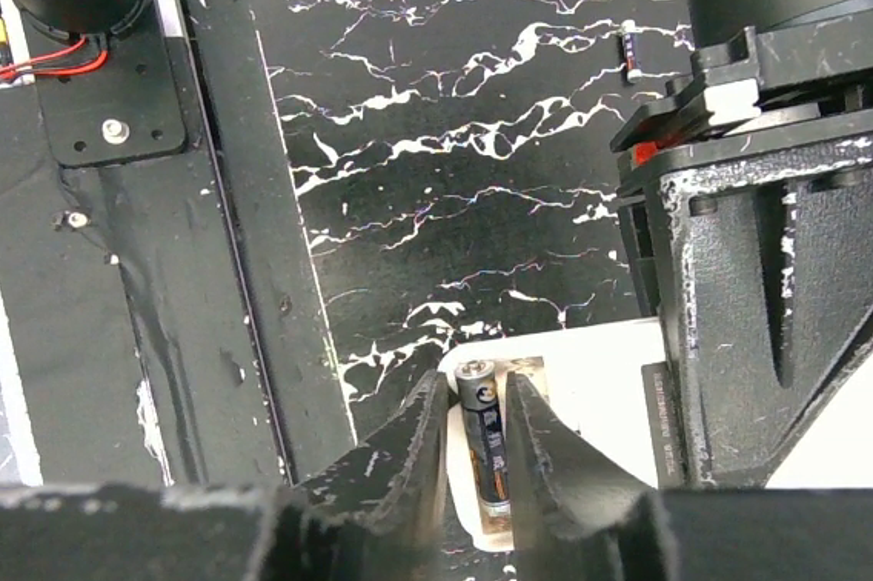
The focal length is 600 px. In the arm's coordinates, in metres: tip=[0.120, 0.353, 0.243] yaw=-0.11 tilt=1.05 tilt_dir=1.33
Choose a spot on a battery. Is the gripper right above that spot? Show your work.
Battery: at (474, 375)
Spot straight below the gripper: (478, 387)
Offset right in the picture ~ -0.002 m
Offset up in the picture ~ 0.003 m
Picture right, in the arm's axes = (cos(yaw), sin(yaw)) = (cos(-0.11), sin(-0.11)) = (0.994, -0.110)
Picture up, in the arm's axes = (-sin(yaw), cos(yaw)) = (0.110, 0.994)
Move = offset right * picture right + offset up * picture up = -0.002 * (0.994, -0.110) + 0.003 * (0.110, 0.994) = (-0.002, 0.003) m
Goal = tip + move = (0.120, 0.353) + (-0.002, 0.003) = (0.118, 0.356) m
Distance to move = sqrt((-0.002)**2 + 0.003**2) = 0.004 m
Lined up (within 0.02 m)? 0.004 < 0.02, so yes
